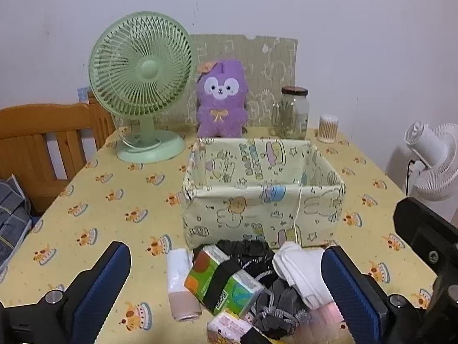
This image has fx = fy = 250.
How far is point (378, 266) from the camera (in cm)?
28.6
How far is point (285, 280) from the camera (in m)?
0.235
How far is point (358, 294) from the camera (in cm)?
7.2
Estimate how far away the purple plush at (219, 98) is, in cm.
66.5
